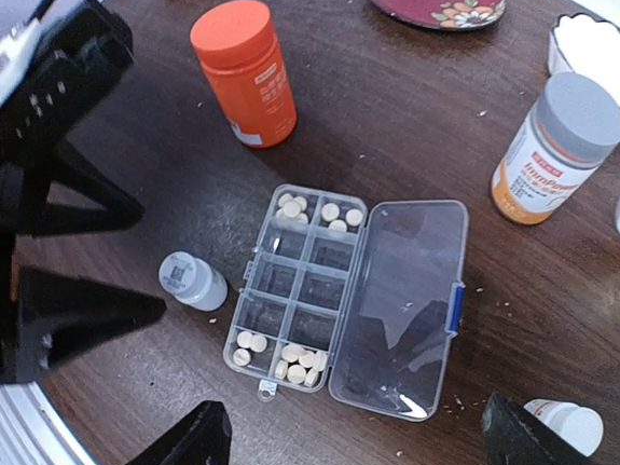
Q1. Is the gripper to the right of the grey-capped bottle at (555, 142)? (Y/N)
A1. N

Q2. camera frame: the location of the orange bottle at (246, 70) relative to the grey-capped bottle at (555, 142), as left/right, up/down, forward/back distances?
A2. left 17.0cm; up 5.1cm; forward 3.6cm

